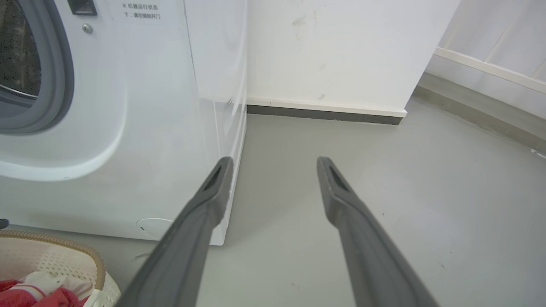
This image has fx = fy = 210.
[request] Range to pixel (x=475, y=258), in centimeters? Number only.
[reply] 50.6
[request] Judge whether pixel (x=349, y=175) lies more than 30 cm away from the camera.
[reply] yes
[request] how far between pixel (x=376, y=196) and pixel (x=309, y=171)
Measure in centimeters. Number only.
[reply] 21.4
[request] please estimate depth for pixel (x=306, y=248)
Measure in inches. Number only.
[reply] 20.2
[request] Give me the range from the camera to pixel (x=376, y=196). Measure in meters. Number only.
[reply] 0.640
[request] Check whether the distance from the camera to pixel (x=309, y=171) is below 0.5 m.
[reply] no
